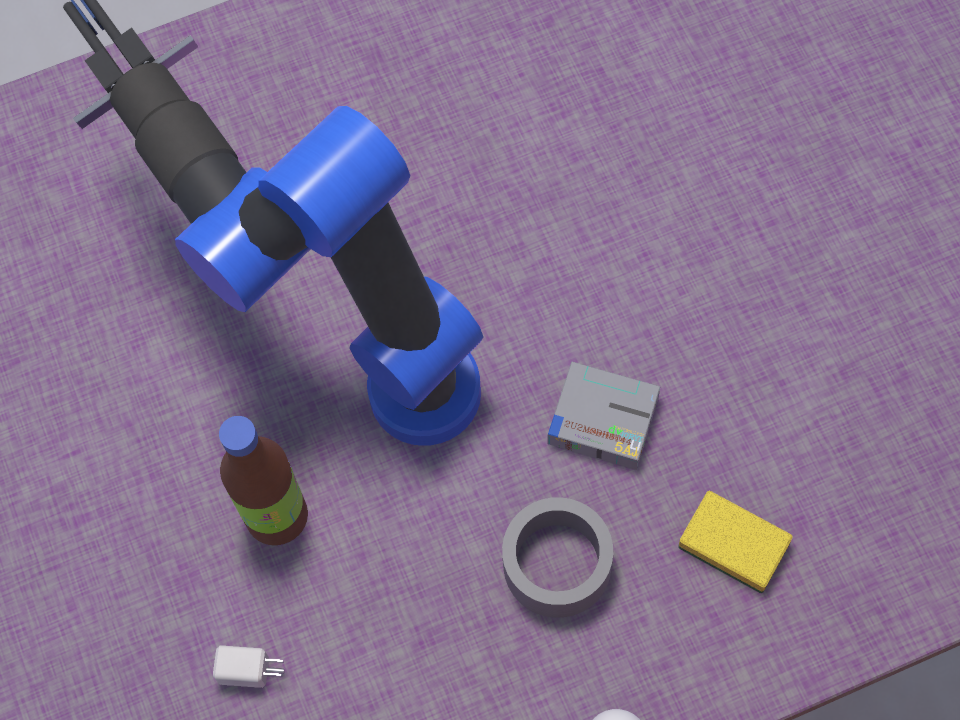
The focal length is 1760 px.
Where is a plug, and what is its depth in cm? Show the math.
Location: (243, 666)
Edges: (214, 664), (284, 669)
Span in pixels = √((284 - 214)² + (669 - 664)²) = 70 px
Real span ≈ 6.4 cm
Distance from the camera = focal length × real span / span in pixels = 1760 × 6.4 / 70 = 160.9 cm
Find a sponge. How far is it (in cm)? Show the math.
Location: (735, 541)
Edges: (692, 518), (777, 564)
Span in pixels = √((777 - 692)² + (564 - 518)²) = 97 px
Real span ≈ 8.8 cm
Distance from the camera = focal length × real span / span in pixels = 1760 × 8.8 / 97 = 159.7 cm
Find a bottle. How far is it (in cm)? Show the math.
Location: (261, 483)
Edges: (229, 494), (289, 464)
Span in pixels = √((289 - 229)² + (494 - 464)²) = 67 px
Real span ≈ 5.8 cm
Distance from the camera = focal length × real span / span in pixels = 1760 × 5.8 / 67 = 152.4 cm
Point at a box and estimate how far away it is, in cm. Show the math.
Location: (603, 415)
Edges: (558, 402), (648, 428)
Span in pixels = √((648 - 558)² + (428 - 402)²) = 94 px
Real span ≈ 8.9 cm
Distance from the camera = focal length × real span / span in pixels = 1760 × 8.9 / 94 = 166.6 cm
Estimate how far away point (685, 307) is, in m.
1.74
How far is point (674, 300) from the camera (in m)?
1.74
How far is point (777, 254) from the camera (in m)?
1.75
